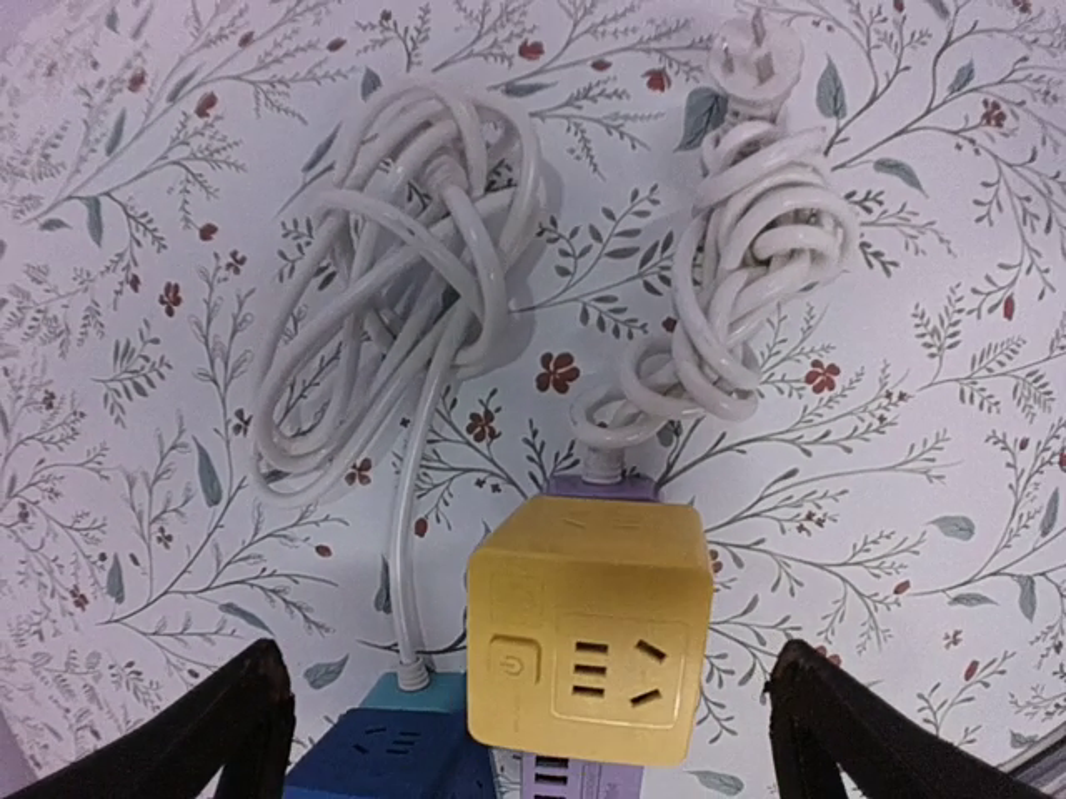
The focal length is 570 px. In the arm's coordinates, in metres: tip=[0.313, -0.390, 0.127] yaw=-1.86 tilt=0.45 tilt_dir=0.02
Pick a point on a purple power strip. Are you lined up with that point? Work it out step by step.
Purple power strip: at (550, 778)
Where the gripper would land: (551, 612)
Error right in the picture ≈ -0.006 m
Error up in the picture ≈ -0.106 m
Picture right, in the arm's axes = (cos(yaw), sin(yaw)) = (cos(-1.86), sin(-1.86)) = (-0.285, -0.958)
Picture up, in the arm's axes = (-sin(yaw), cos(yaw)) = (0.958, -0.285)
Move = error right * picture right + error up * picture up = -0.006 * (-0.285, -0.958) + (-0.106) * (0.958, -0.285) = (-0.100, 0.036) m
Target = tip + move = (0.313, -0.390) + (-0.100, 0.036) = (0.213, -0.354) m
Distance to move = sqrt((-0.100)^2 + 0.036^2) = 0.106 m
Lined up (within 0.02 m)? 0.106 >= 0.02, so no
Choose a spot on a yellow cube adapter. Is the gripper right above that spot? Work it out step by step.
Yellow cube adapter: at (590, 590)
Where the gripper would land: (551, 612)
Error right in the picture ≈ 0.010 m
Error up in the picture ≈ 0.006 m
Picture right, in the arm's axes = (cos(yaw), sin(yaw)) = (cos(-1.86), sin(-1.86)) = (-0.285, -0.958)
Picture up, in the arm's axes = (-sin(yaw), cos(yaw)) = (0.958, -0.285)
Move = error right * picture right + error up * picture up = 0.010 * (-0.285, -0.958) + 0.006 * (0.958, -0.285) = (0.003, -0.011) m
Target = tip + move = (0.313, -0.390) + (0.003, -0.011) = (0.316, -0.401) m
Distance to move = sqrt(0.003^2 + (-0.011)^2) = 0.011 m
Lined up (within 0.02 m)? 0.011 < 0.02, so yes
